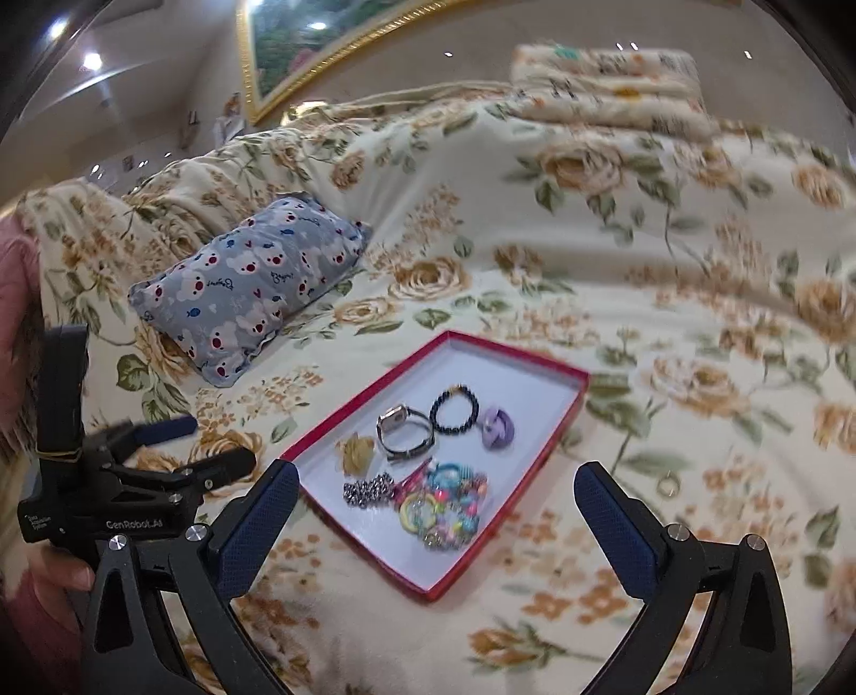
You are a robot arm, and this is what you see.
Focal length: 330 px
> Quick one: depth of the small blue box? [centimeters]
This image doesn't seem to have a small blue box in it.
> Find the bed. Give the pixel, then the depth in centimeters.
(588, 256), 53.4 cm
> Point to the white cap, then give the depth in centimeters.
I can't find the white cap in this picture.
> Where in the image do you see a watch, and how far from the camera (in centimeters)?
(402, 432), 35.3 cm
